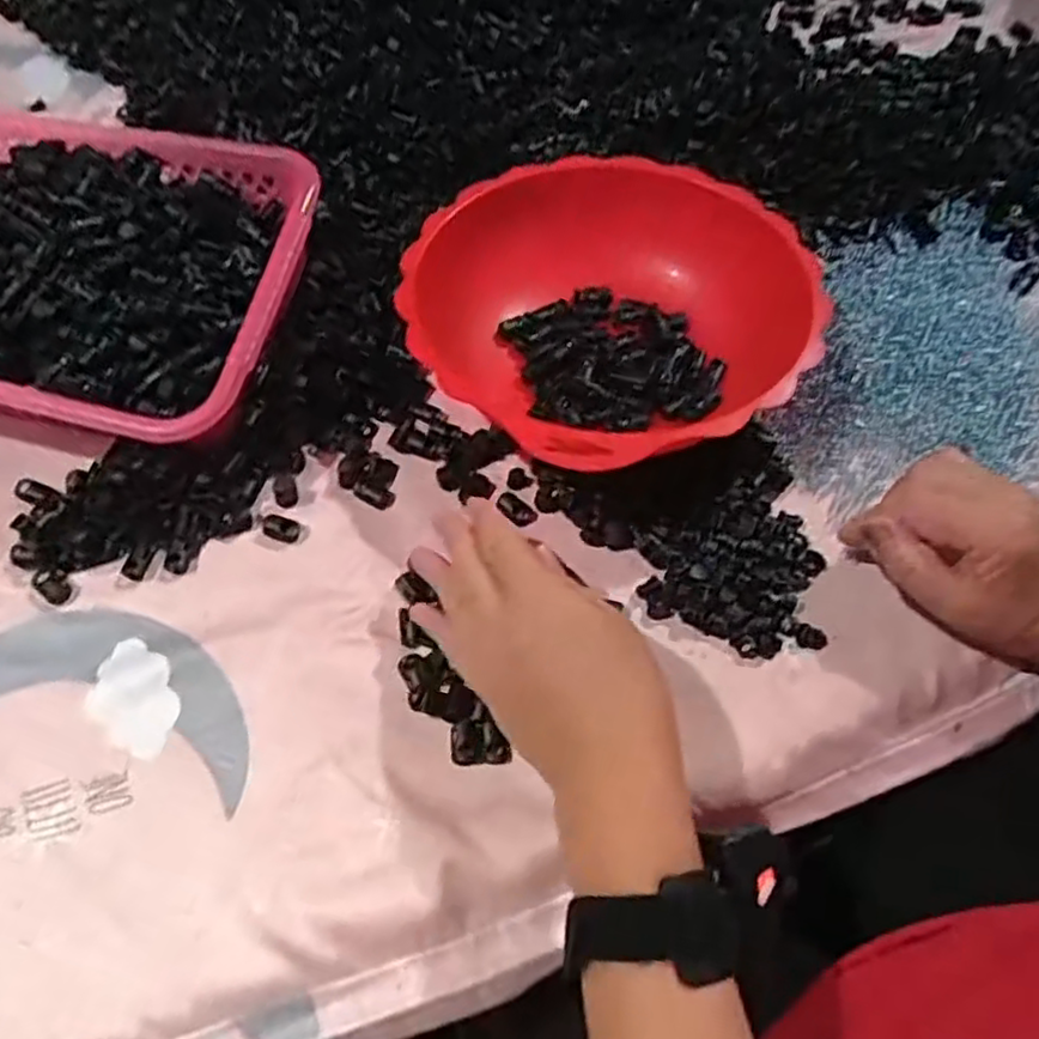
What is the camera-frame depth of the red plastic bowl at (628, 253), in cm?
50.5
